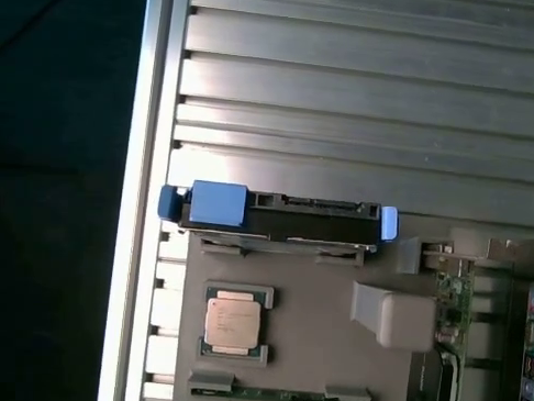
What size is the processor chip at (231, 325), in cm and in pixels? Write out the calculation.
Real size ≈ 4.2 cm
Opposite edges: (206, 323), (258, 329)
Size in pixels = √((258 - 206)² + (329 - 323)²) = 52 px
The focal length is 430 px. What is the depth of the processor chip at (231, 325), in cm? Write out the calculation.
Depth = focal length × real size / size in pixels = 430 × 4.2 / 52 = 34.7 cm
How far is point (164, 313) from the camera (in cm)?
36.7
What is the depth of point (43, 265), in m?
1.199
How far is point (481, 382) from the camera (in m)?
0.374
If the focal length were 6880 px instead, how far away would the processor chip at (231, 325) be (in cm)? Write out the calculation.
Depth = focal length × real size / size in pixels = 6880 × 4.2 / 52 = 555.7 cm
